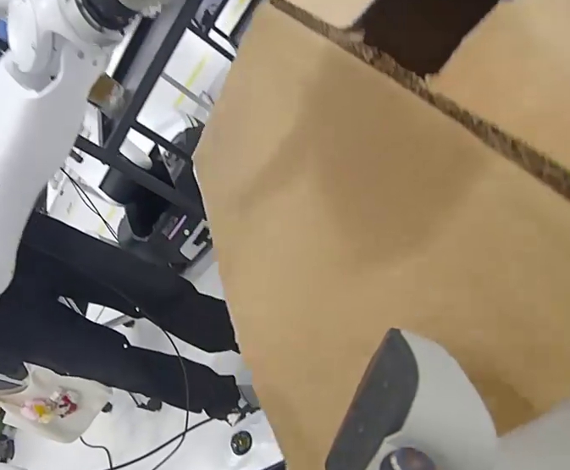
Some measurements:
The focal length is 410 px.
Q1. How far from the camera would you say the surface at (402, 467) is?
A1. 2.9 inches

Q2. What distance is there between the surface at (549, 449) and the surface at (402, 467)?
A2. 7.9 inches

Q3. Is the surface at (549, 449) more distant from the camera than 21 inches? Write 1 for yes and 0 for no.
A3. 0

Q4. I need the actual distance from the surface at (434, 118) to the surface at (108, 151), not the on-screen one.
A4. 29.4 inches

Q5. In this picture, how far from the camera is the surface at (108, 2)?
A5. 14.2 inches

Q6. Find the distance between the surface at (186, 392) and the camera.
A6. 35.7 inches

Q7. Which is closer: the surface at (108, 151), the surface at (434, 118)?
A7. the surface at (434, 118)

